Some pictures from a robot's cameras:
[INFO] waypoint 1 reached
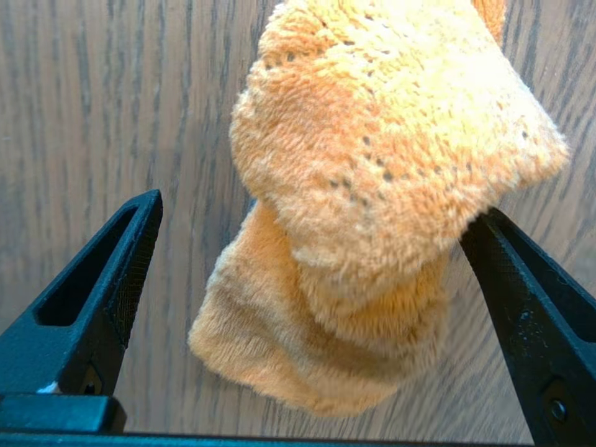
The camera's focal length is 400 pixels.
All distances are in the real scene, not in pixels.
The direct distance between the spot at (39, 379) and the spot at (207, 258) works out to 0.093 meters.
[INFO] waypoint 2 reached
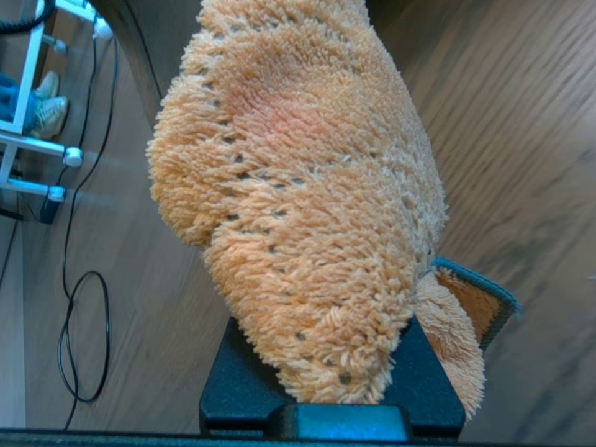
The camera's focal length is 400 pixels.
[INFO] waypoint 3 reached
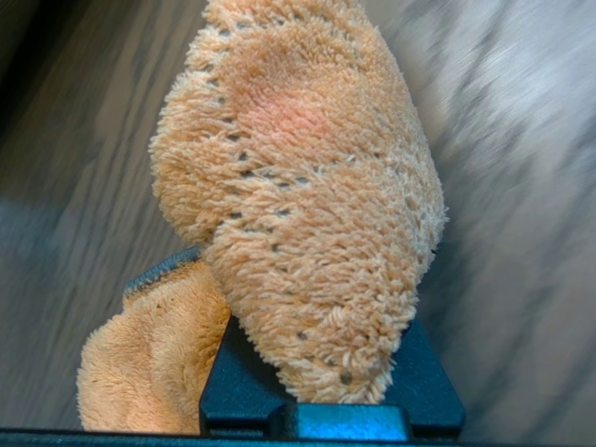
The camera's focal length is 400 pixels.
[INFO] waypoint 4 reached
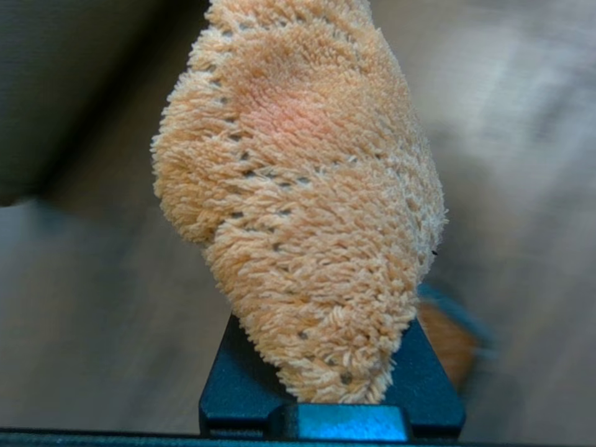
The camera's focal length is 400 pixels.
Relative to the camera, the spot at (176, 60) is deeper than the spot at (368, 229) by 0.200 meters.
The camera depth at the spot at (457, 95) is 0.166 meters.
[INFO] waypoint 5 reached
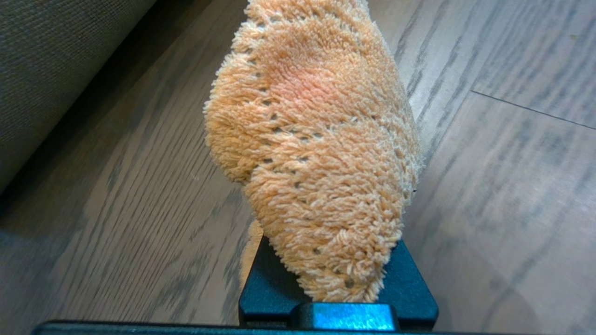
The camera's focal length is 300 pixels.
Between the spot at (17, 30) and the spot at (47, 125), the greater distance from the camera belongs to the spot at (47, 125).
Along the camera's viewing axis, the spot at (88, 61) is 0.246 meters out.
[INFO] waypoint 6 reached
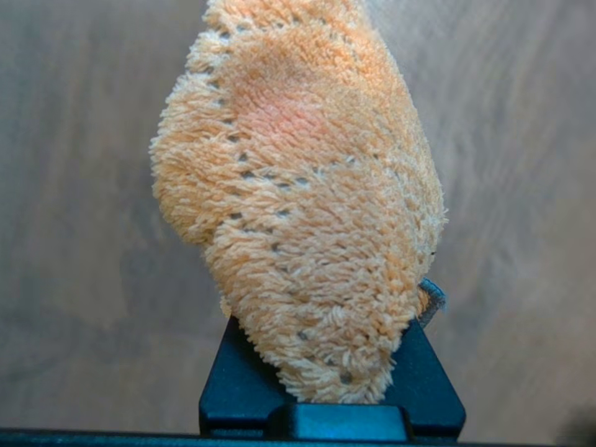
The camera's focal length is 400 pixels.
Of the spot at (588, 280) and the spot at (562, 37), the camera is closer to the spot at (562, 37).
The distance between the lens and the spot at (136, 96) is 0.192 meters.
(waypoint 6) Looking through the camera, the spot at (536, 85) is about 0.207 meters away.
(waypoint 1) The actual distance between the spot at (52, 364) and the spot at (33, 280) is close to 0.109 meters.
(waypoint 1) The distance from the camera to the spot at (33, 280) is 0.153 meters.
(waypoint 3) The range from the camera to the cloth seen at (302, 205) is 0.072 meters.
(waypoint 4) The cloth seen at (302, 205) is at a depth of 0.068 meters.
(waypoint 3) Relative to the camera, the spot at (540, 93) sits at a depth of 0.090 meters.
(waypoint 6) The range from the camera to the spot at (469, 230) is 0.232 meters.
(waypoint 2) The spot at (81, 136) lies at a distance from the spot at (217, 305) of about 0.884 meters.
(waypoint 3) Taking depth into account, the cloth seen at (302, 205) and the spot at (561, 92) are 0.063 meters apart.
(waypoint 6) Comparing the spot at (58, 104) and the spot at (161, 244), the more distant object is the spot at (161, 244).
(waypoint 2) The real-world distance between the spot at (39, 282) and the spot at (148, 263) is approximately 0.864 meters.
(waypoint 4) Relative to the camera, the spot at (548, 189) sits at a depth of 0.143 meters.
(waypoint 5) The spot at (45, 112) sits 0.253 meters from the camera.
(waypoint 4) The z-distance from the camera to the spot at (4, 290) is 0.346 meters.
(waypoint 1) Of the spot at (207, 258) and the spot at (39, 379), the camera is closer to the spot at (39, 379).
